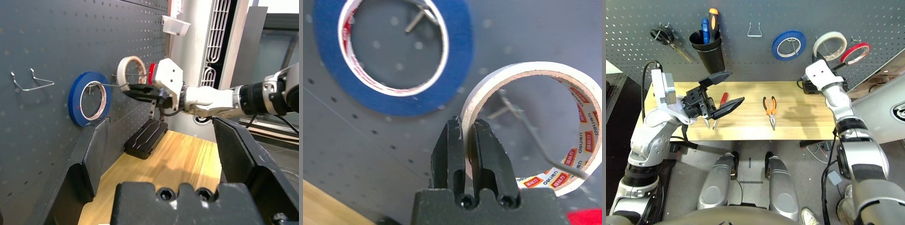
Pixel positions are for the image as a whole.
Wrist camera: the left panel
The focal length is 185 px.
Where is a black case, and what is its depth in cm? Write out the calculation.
Location: (146, 137)
Opposite edges: (137, 131), (156, 146)
Size in the image = √((156 − 137)² + (146 − 131)²) = 24 px
True size ≈ 8.5 cm
Depth = focal length × true size / size in the image = 185 × 8.5 / 24 = 65.5 cm
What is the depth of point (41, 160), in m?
0.31
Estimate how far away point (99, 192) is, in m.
0.44
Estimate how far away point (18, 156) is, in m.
0.27
